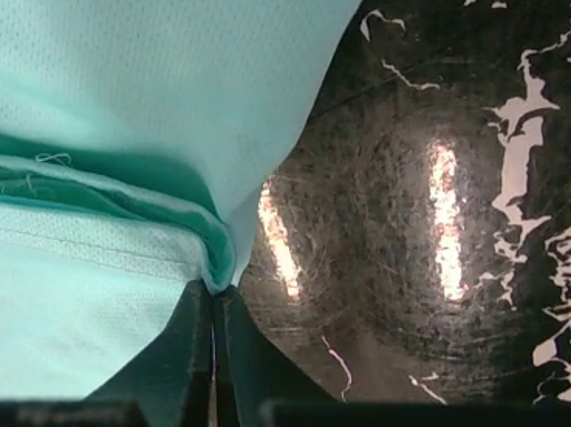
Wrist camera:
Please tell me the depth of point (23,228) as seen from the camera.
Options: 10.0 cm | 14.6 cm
14.6 cm
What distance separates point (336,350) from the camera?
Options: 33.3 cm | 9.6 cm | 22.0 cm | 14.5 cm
22.0 cm
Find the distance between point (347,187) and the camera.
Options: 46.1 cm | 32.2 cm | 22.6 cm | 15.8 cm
15.8 cm
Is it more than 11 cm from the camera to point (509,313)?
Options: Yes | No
Yes
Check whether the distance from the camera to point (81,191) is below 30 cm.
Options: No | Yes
Yes
